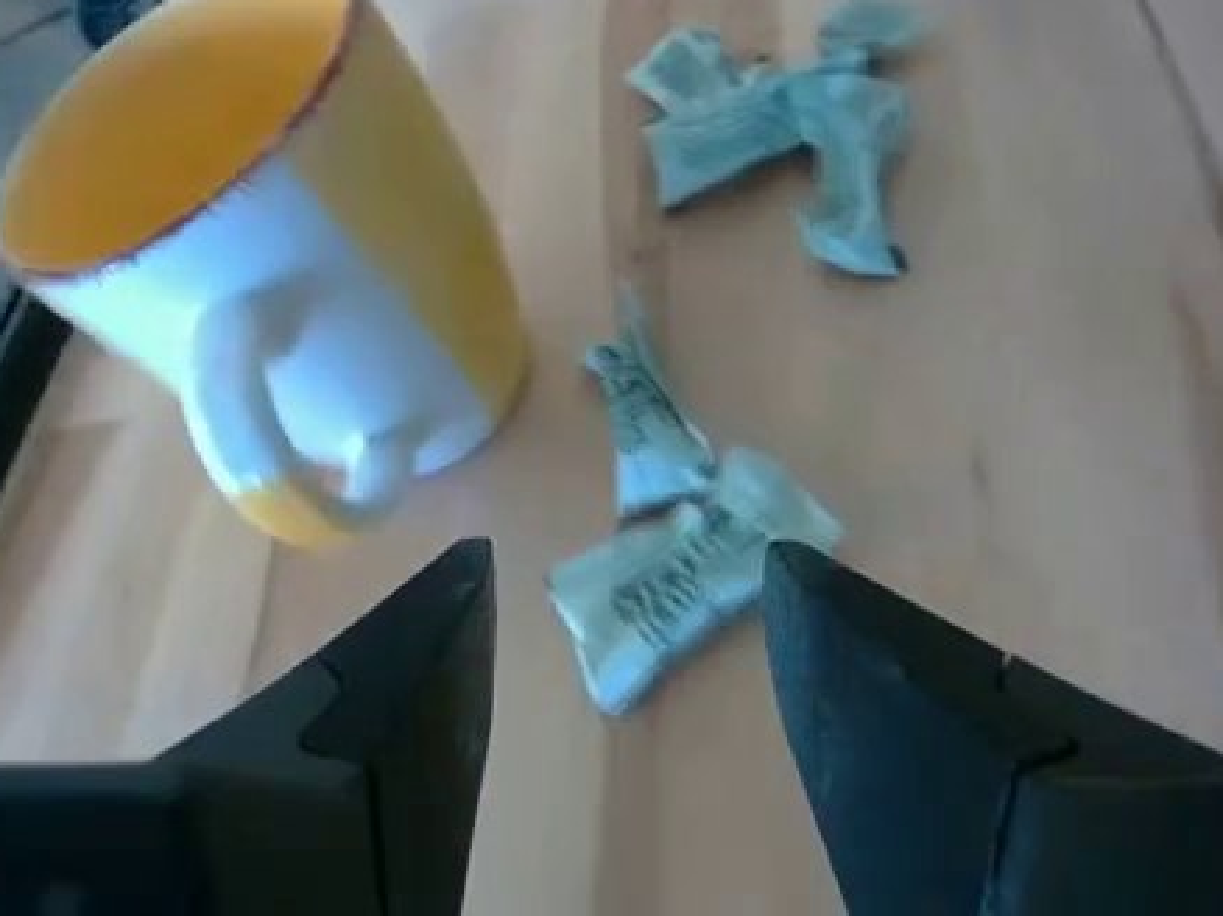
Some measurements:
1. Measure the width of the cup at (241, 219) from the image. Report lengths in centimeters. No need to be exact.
8
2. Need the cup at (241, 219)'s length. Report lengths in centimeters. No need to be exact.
12
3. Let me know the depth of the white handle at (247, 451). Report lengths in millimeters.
150
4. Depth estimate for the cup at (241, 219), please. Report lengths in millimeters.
147
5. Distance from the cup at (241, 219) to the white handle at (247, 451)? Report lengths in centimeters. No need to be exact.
4
